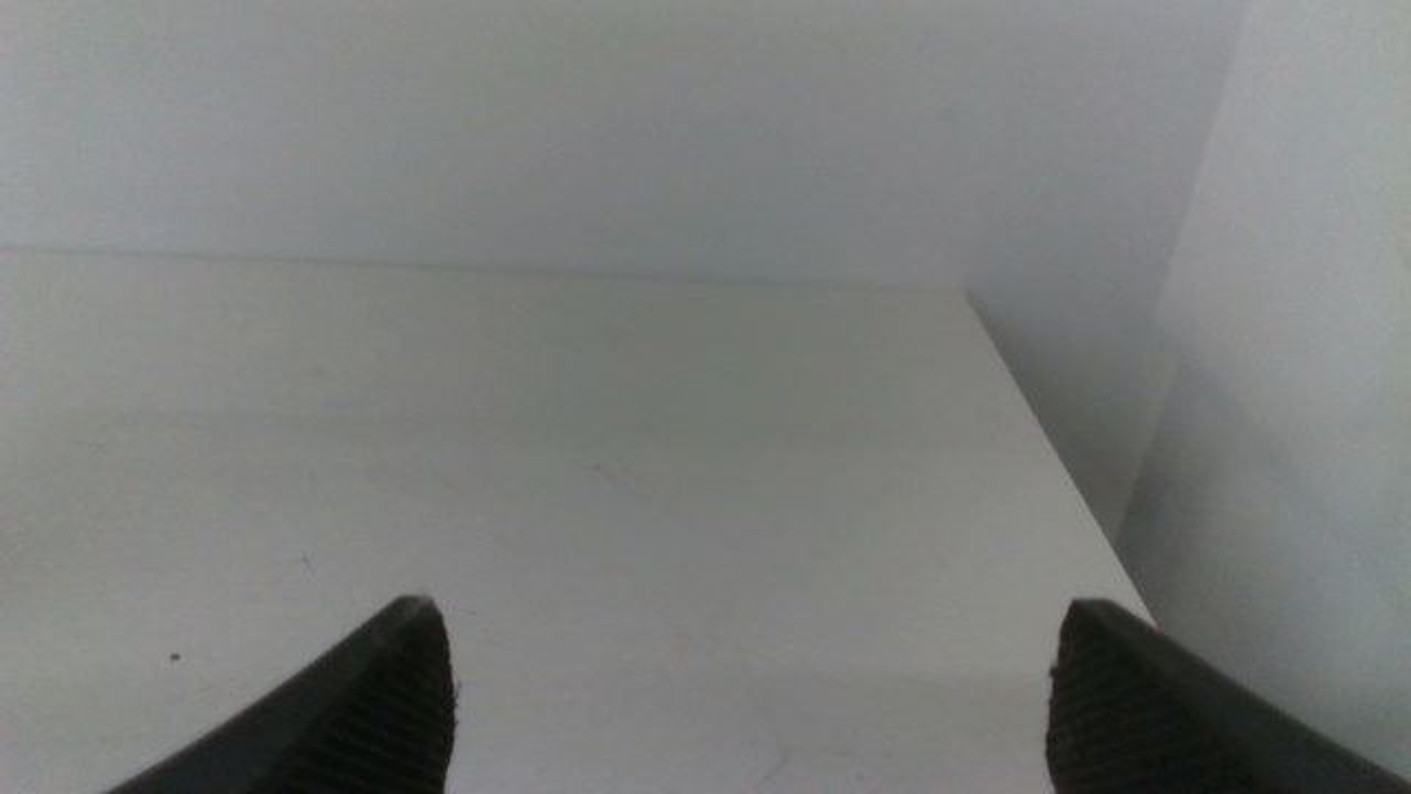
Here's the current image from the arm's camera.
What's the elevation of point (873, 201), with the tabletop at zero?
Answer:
5.7 cm
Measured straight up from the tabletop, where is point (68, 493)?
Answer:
0.0 cm
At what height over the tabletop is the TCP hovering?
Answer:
18.6 cm
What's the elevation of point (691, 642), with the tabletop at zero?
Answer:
0.0 cm
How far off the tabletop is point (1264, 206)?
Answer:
9.1 cm
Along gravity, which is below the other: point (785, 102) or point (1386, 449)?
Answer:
point (1386, 449)
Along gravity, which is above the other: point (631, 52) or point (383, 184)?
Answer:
point (631, 52)
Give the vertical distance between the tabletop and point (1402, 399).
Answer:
4.7 cm
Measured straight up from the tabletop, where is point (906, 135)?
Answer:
10.2 cm
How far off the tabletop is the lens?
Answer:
27.4 cm
